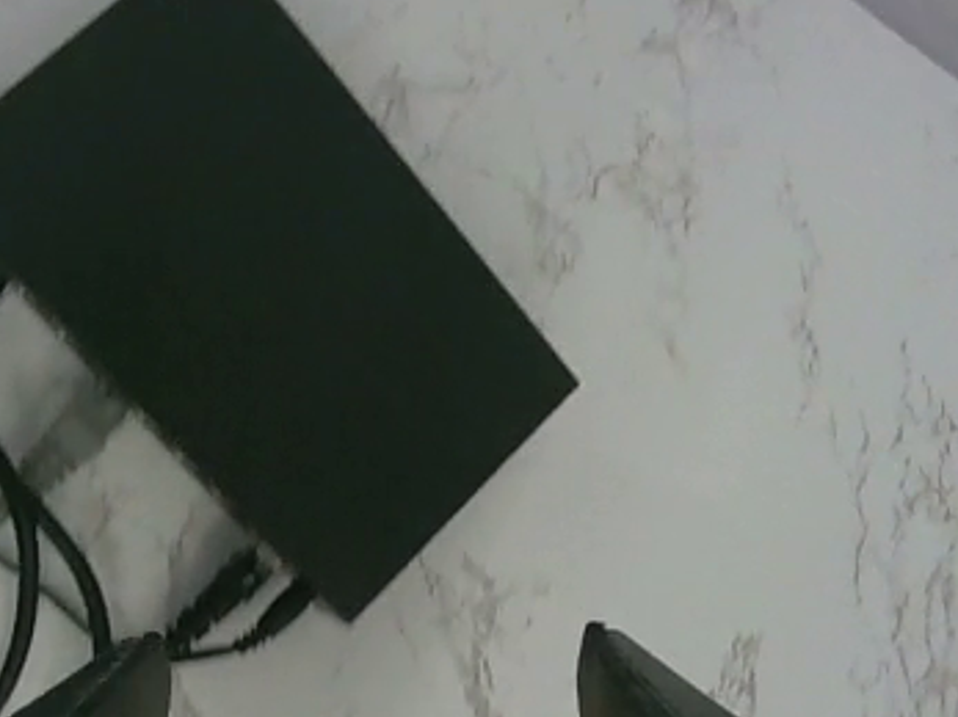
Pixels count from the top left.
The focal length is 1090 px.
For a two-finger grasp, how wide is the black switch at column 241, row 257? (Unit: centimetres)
9.8

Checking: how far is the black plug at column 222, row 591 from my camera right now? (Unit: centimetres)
29.6

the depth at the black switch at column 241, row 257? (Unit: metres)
0.279

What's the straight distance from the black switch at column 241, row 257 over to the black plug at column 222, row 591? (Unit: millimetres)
89

